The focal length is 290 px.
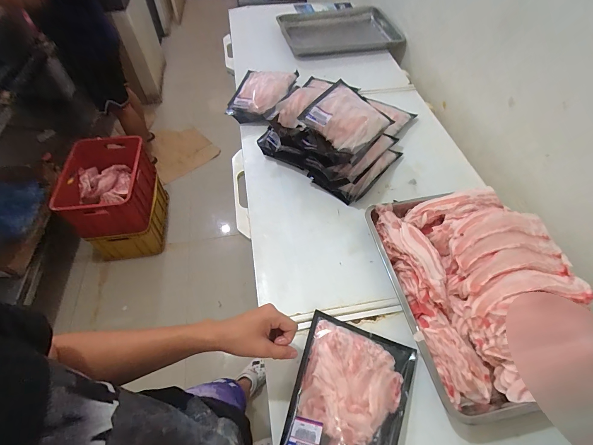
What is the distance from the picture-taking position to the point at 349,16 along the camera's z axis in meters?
1.31

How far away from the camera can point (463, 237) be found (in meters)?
0.57

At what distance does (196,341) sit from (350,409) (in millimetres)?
272

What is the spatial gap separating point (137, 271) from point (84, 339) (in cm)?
152.6

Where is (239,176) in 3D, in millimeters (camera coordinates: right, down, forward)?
(-165, -133, 823)

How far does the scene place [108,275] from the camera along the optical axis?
170.6 centimetres

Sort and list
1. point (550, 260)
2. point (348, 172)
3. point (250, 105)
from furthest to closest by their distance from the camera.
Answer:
point (250, 105) > point (348, 172) > point (550, 260)

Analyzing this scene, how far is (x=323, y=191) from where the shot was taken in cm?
75.6

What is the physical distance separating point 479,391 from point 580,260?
16.30 inches

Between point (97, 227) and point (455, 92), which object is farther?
point (97, 227)

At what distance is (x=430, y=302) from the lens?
555 mm

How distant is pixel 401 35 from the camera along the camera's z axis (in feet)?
3.82

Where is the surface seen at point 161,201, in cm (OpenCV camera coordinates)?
(-87.8, -13.6, 185.4)

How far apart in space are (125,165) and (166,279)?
731mm

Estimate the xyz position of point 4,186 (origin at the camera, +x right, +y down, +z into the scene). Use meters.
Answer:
(-1.491, -0.183, 1.459)

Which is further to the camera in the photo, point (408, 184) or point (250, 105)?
point (250, 105)

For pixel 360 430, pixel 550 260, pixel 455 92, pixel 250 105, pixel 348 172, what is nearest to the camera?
pixel 360 430

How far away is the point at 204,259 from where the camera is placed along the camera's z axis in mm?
1854

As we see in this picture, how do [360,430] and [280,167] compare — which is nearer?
[360,430]

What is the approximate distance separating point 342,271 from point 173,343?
36.0 centimetres

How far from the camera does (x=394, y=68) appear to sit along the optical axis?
110.7 cm

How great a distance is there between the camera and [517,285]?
20.56 inches

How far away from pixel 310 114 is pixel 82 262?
66.01 inches
